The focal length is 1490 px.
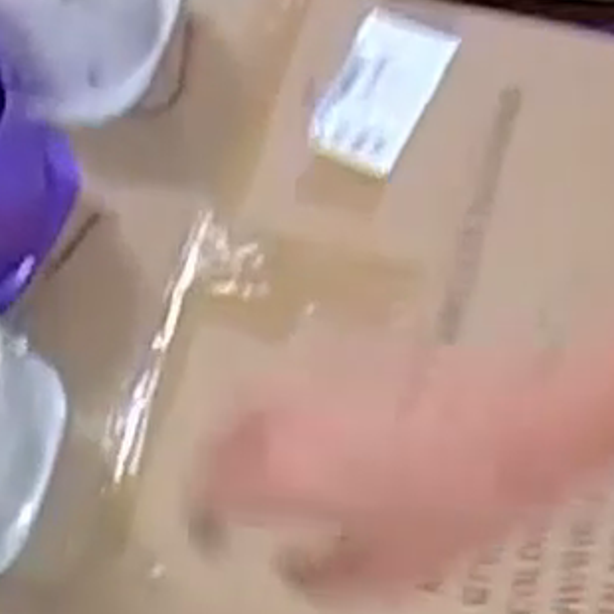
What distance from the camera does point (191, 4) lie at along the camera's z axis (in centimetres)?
90.8

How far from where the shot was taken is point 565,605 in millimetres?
716

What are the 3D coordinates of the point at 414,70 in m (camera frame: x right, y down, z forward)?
(0.063, -0.136, 0.868)

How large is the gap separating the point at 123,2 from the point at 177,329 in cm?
19.6

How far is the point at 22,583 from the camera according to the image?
724mm

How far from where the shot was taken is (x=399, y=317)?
811 mm

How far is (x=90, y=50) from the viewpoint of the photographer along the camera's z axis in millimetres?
846

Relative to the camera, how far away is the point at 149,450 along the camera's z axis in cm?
75.1

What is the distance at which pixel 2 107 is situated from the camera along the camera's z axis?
773 mm

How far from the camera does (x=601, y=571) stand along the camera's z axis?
0.722 metres

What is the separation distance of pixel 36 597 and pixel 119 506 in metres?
0.060

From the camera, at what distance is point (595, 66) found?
897 millimetres

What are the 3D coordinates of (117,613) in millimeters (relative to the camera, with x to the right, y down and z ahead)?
(-90, 145, 704)

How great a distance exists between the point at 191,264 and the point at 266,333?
2.18 inches

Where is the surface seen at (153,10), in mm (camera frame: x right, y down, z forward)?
(-88, -170, 870)
